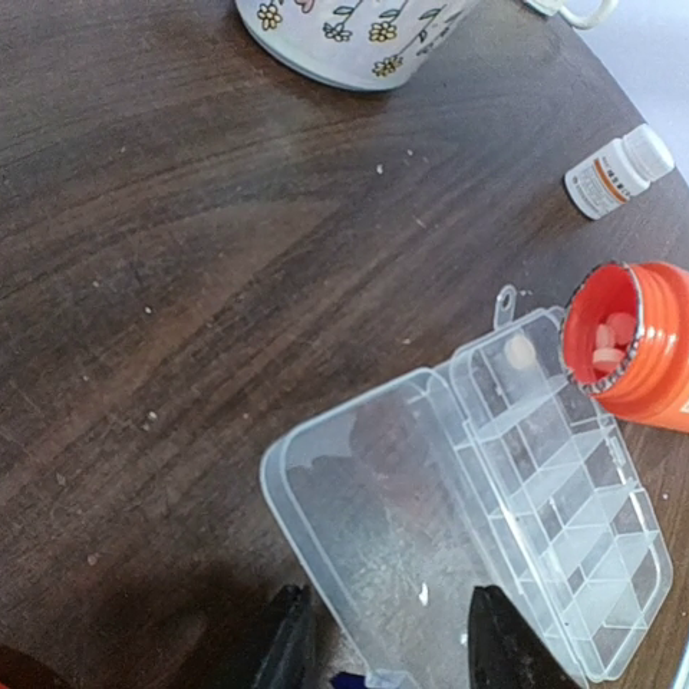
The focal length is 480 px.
the pill @ [622, 323] sideways correction: Right 68 mm
Wrist camera up/down from the gripper axis toward the small white bottle: Up
forward gap from the gripper tips along the gripper's pointing direction to the pill @ [622, 323]: 62 mm
the small white bottle forward offset from the jaw tips along the gripper's pointing direction: 179 mm
the small white bottle lateral offset from jaws: Right 122 mm
